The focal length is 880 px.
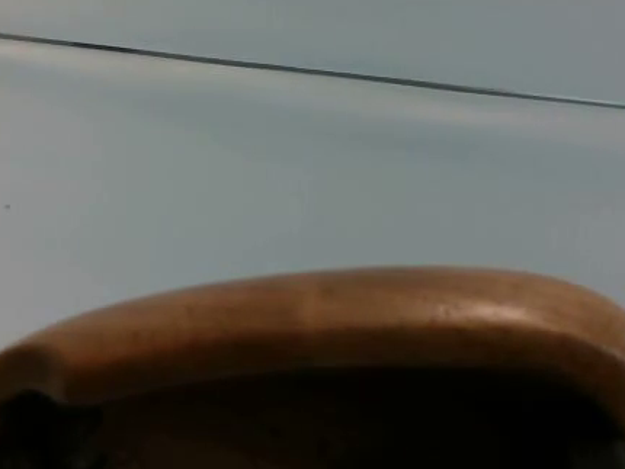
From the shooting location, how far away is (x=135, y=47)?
20.03 inches

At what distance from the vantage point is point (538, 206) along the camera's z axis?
460mm

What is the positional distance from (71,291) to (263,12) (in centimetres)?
22.9

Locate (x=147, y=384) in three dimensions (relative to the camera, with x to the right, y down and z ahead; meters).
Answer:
(-0.020, 0.019, 0.109)

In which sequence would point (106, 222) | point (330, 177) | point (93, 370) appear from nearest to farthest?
point (93, 370) < point (330, 177) < point (106, 222)

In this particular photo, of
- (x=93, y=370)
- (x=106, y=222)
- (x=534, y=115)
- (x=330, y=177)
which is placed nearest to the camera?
(x=93, y=370)

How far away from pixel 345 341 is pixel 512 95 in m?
0.364

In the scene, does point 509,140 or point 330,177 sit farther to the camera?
point 330,177

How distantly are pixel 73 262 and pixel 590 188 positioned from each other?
321 millimetres

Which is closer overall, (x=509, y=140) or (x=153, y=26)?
(x=509, y=140)

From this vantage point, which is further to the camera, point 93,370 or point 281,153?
point 281,153

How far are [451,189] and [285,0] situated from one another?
0.440 ft

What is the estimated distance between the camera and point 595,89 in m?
0.432

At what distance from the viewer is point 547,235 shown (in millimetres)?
463

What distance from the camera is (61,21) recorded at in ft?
1.707

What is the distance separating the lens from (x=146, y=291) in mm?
560

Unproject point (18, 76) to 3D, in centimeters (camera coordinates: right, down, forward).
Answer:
(-18.1, -9.8, 54.2)

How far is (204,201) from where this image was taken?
0.527 meters

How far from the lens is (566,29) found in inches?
16.91

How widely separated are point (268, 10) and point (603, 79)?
0.176 metres

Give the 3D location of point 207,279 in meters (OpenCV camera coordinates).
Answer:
(-0.065, 0.028, 0.543)

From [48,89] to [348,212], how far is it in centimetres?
20.1

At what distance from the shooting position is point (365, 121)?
476 mm
